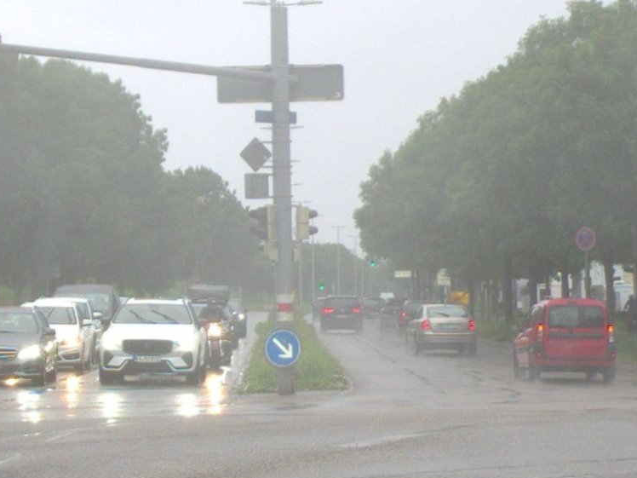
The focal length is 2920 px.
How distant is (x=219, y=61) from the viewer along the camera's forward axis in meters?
47.3

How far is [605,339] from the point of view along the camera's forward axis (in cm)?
5574

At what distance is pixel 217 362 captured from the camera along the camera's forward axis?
55.4 m

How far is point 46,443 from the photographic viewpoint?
902 inches

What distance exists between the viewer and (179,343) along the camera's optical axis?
5523 centimetres

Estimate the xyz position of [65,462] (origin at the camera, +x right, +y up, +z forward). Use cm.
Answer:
(-184, -161, 2108)

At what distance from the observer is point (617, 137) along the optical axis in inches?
2754

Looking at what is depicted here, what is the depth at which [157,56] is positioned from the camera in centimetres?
4671

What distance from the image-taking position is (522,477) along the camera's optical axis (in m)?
19.7

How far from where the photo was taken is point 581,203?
261 feet
